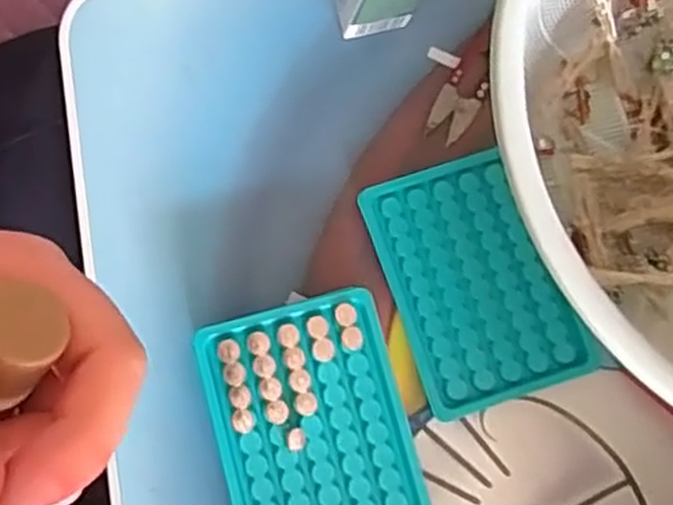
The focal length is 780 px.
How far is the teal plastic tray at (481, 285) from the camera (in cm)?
42.7
